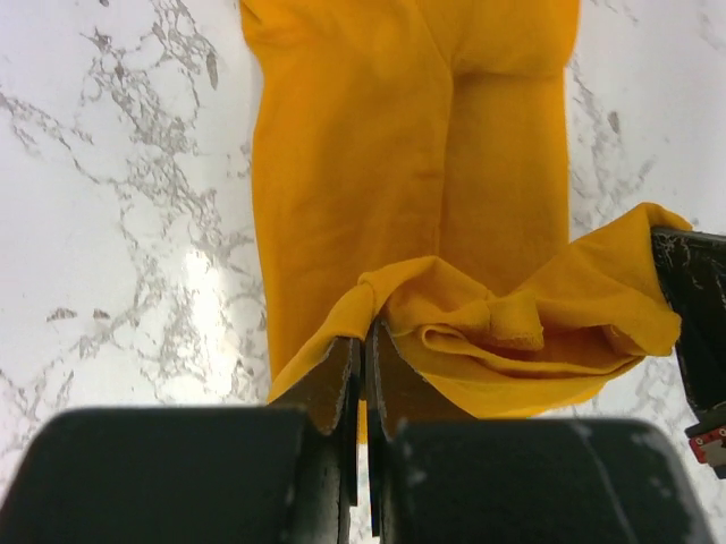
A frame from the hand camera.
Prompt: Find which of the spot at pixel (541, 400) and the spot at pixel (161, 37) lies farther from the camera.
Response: The spot at pixel (161, 37), it's more distant.

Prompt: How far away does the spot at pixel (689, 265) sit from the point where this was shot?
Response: Around 171mm.

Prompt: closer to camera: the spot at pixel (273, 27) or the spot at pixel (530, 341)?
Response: The spot at pixel (530, 341), by the look of it.

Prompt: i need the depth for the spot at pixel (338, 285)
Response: Roughly 263mm.

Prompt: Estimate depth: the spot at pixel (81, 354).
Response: Approximately 255mm.

